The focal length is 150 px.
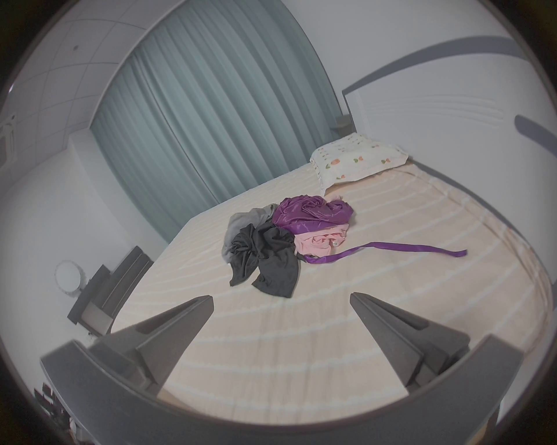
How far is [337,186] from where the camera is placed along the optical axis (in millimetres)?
664

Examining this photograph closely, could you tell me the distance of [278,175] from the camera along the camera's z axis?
1.621m

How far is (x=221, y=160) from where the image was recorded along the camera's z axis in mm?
1564

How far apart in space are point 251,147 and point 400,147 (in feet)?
4.373

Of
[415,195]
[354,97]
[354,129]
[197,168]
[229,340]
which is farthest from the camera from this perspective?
[197,168]

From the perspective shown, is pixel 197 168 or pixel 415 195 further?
pixel 197 168

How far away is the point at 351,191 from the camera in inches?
23.35

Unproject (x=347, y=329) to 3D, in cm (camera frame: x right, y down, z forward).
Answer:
(13.4, 20.5, 23.5)

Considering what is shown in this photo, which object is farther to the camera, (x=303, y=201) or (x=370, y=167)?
(x=370, y=167)

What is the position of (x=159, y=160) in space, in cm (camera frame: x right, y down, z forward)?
(-154.8, -82.3, 156.8)

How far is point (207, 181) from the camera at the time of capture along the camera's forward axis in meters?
1.717

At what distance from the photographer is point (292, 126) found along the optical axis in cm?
133.9

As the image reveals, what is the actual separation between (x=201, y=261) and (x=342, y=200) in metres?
0.729

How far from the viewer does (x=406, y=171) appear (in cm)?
49.7

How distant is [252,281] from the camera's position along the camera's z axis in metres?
0.458

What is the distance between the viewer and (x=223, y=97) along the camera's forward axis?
46.11 inches

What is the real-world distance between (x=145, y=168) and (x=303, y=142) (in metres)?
2.159

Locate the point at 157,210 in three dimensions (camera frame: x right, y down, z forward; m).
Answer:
(-1.973, -0.202, 2.063)

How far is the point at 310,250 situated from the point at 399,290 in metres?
0.243

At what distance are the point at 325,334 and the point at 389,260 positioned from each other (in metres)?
0.220

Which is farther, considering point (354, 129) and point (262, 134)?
point (262, 134)

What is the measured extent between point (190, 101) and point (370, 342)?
210.4cm

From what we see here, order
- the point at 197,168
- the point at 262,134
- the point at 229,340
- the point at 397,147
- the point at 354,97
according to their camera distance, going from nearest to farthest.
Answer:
the point at 229,340 → the point at 397,147 → the point at 354,97 → the point at 262,134 → the point at 197,168
